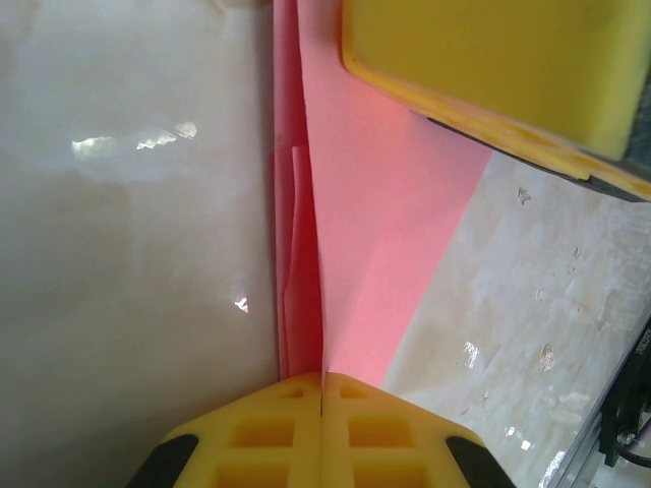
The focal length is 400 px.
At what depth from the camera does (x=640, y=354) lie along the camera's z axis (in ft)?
1.142

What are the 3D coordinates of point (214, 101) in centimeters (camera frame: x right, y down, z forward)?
(-1.8, -2.5, 6.8)

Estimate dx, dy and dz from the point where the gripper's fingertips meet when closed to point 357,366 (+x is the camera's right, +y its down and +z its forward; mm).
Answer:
(9, -3, 10)

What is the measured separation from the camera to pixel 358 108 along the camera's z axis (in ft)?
0.277

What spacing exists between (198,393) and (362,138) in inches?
2.44

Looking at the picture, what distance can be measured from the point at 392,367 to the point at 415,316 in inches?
0.65

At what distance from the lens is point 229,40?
0.223 ft

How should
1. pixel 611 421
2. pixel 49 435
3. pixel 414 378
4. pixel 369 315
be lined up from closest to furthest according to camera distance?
1. pixel 49 435
2. pixel 369 315
3. pixel 414 378
4. pixel 611 421

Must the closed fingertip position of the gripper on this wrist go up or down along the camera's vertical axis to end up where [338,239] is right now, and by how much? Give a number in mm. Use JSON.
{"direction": "up", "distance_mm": 36}

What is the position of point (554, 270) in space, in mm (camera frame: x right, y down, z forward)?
(114, 11, 191)

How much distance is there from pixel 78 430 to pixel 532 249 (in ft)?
0.556

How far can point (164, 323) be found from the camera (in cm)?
6.9

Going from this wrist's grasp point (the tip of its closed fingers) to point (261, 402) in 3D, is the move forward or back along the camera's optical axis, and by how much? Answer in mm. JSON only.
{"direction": "back", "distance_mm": 19}

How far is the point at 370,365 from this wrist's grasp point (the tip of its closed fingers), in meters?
0.019

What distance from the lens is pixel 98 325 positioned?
2.44 inches

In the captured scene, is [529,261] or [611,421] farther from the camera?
[611,421]

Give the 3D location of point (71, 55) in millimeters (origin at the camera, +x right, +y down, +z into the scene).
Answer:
(-34, -26, 54)

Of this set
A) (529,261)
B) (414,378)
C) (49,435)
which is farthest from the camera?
(529,261)

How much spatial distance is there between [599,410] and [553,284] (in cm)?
19.0

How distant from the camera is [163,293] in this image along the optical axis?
0.068m

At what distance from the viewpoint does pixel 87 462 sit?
65 millimetres

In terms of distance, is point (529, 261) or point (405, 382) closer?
point (405, 382)

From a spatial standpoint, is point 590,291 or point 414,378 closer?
point 414,378

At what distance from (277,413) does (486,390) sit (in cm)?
12.1

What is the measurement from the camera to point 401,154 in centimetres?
9.9

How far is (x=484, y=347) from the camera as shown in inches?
6.04
